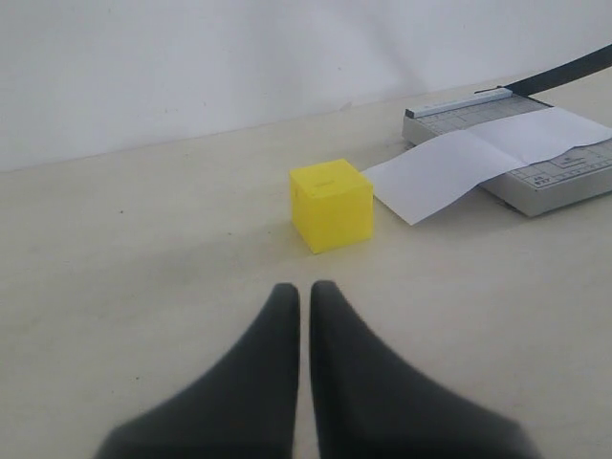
Q1. Estimate how far from the lens pixel [201, 252] is. Report lengths in cm.
A1. 43.5

Q2. Estimate how far from the lens pixel [603, 167] is. Report lengths in cm.
A2. 48.5

Q3. Estimate how far from the lens pixel [187, 300] is. Report lengths in cm.
A3. 38.3

Q4. Estimate how far from the lens pixel [20, 99] is. Report lengths in cm.
A4. 57.1

Q5. Estimate how far from the lens pixel [540, 139] is. Report lengths in cm.
A5. 54.0

Q6. Estimate how far from the lens pixel [506, 22] is. Report lengths in cm.
A6. 76.6

